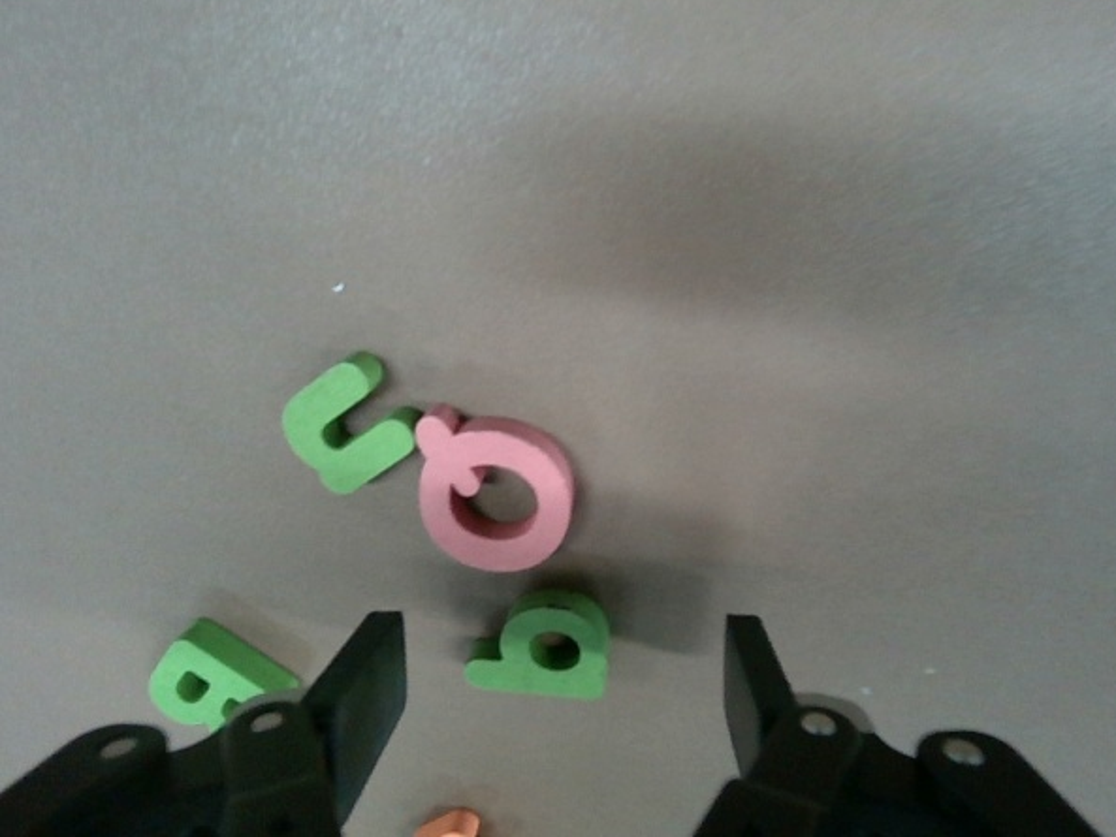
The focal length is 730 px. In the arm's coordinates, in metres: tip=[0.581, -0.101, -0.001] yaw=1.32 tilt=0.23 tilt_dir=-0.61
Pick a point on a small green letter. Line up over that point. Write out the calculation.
Small green letter: at (550, 649)
Where the gripper would land: (562, 669)
Error right in the image ≈ -0.003 m
Error up in the image ≈ 0.001 m
Image right, in the arm's axes = (cos(yaw), sin(yaw)) = (cos(1.32), sin(1.32)) = (0.248, 0.969)
Image up, in the arm's axes = (-sin(yaw), cos(yaw)) = (-0.969, 0.248)
Move = error right × image right + error up × image up = -0.003 × (0.248, 0.969) + 0.001 × (-0.969, 0.248) = (-0.002, -0.003) m
Target = tip + move = (0.581, -0.101) + (-0.002, -0.003) = (0.579, -0.104) m
Length of the move = √((-0.002)² + (-0.003)²) = 0.004 m
Lined up before moving (within 0.02 m)? 0.004 < 0.02, so yes
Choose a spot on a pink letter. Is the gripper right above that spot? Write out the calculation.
Pink letter: at (462, 450)
Where the gripper would land: (562, 669)
Error right in the image ≈ -0.018 m
Error up in the image ≈ 0.053 m
Image right, in the arm's axes = (cos(yaw), sin(yaw)) = (cos(1.32), sin(1.32)) = (0.248, 0.969)
Image up, in the arm's axes = (-sin(yaw), cos(yaw)) = (-0.969, 0.248)
Move = error right × image right + error up × image up = -0.018 × (0.248, 0.969) + 0.053 × (-0.969, 0.248) = (-0.056, -0.004) m
Target = tip + move = (0.581, -0.101) + (-0.056, -0.004) = (0.525, -0.105) m
Length of the move = √((-0.056)² + (-0.004)²) = 0.056 m
Lined up (within 0.02 m)? 0.056 ≥ 0.02, so no
